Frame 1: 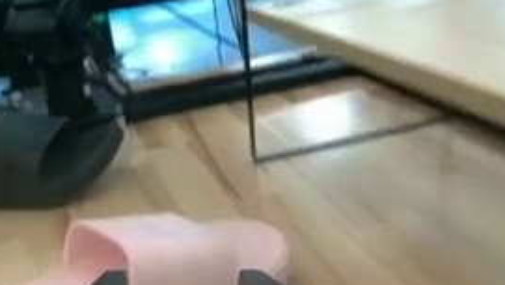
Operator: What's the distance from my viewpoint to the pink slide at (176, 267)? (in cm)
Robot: It's roughly 33.9 centimeters from the lens.
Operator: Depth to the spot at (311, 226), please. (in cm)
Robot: 47.2 centimeters.
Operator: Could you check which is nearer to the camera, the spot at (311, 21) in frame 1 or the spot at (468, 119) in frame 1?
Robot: I'd say the spot at (311, 21) in frame 1.
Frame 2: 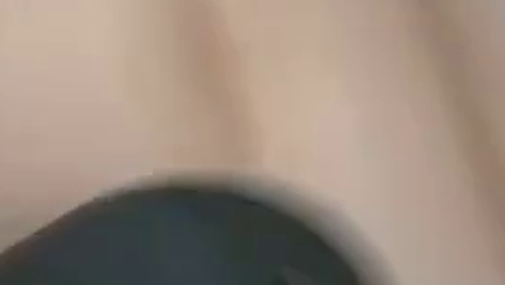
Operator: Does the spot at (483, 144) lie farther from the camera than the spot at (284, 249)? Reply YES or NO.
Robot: YES
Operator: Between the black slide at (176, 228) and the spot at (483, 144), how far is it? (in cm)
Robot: My estimate is 18.8 centimeters.
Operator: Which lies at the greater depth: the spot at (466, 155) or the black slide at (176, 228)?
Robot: The spot at (466, 155) is more distant.
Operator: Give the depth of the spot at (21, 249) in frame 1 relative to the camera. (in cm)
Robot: About 46.4 centimeters.
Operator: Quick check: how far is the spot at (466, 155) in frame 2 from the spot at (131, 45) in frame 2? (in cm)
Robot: roughly 16.7 centimeters
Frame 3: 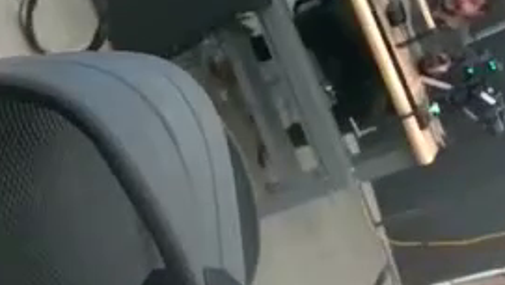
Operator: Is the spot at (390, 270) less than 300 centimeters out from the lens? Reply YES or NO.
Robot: NO
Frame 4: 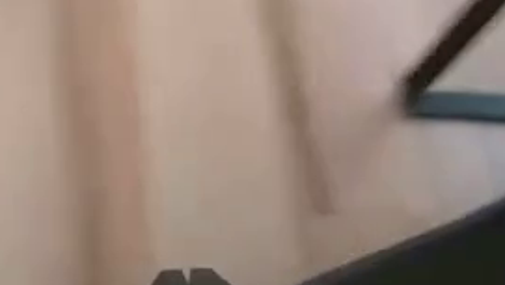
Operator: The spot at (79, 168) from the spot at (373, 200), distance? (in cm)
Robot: Best guess: 8.7 centimeters.
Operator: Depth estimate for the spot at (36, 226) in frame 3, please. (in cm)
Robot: Close to 12.5 centimeters.
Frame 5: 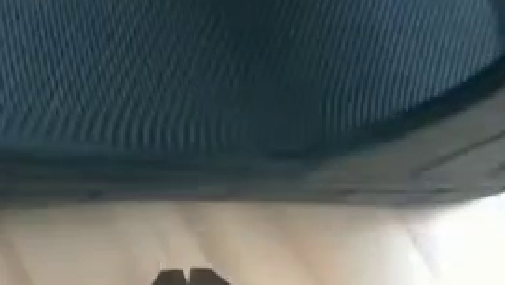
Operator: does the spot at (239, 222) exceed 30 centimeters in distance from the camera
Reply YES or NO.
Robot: NO
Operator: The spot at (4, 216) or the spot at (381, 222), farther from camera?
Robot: I think the spot at (381, 222).
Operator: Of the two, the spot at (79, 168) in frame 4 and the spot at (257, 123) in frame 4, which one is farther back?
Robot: Looks like the spot at (257, 123) in frame 4.
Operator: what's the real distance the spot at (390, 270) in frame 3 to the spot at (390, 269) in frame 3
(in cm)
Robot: roughly 1.4 centimeters
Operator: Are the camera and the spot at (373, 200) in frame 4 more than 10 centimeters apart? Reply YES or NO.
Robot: YES
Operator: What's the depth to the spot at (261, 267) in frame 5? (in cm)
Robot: It's about 13.4 centimeters away.
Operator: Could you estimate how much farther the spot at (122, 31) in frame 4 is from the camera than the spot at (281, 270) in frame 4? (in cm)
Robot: About 3.1 centimeters.
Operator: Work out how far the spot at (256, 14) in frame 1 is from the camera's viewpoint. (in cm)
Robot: I'd estimate 49.7 centimeters.
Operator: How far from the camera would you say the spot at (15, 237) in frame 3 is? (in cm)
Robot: It's about 12.2 centimeters away.
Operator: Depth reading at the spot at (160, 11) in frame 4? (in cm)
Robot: Estimated at 20.6 centimeters.
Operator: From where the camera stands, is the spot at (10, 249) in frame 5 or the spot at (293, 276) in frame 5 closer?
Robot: I'd say the spot at (10, 249) in frame 5.
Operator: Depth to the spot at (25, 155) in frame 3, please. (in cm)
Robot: The camera is 12.1 centimeters from the spot at (25, 155) in frame 3.
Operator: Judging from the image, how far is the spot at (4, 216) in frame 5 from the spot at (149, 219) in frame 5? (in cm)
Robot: I get 3.0 centimeters.
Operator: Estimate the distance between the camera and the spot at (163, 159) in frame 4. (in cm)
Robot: 17.2 centimeters or so.
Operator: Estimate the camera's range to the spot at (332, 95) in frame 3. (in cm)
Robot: 233.0 centimeters from the camera.
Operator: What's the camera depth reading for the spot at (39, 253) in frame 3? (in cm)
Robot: Roughly 12.5 centimeters from the viewpoint.
